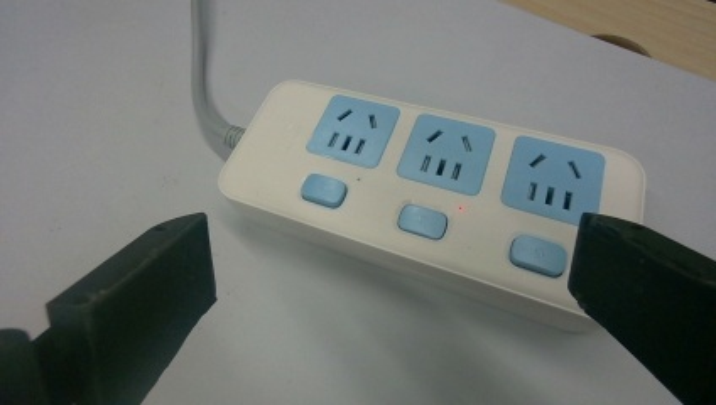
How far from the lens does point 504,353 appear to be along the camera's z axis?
143 mm

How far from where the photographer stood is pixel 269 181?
158 mm

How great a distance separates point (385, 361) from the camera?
14.7cm

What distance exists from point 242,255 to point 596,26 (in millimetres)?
259

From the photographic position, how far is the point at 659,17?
23.3 centimetres

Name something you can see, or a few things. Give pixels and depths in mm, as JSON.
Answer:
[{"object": "white power strip", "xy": [429, 198], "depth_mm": 145}]

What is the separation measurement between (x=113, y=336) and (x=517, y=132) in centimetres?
15.1

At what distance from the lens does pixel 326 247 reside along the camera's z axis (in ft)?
0.562

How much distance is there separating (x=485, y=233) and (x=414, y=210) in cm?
2.8

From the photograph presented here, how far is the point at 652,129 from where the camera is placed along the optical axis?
0.180 m

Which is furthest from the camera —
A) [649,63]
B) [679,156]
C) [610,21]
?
[610,21]

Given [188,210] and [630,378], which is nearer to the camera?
[630,378]

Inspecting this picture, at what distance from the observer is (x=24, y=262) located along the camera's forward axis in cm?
18.9

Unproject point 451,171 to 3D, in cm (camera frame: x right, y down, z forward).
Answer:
(3.8, -1.2, 14.9)

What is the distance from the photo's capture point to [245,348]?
156 millimetres

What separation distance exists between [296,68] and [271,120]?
0.237 ft

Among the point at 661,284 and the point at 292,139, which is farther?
the point at 292,139

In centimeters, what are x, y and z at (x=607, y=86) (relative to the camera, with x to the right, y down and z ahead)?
(13.4, -6.2, 19.5)
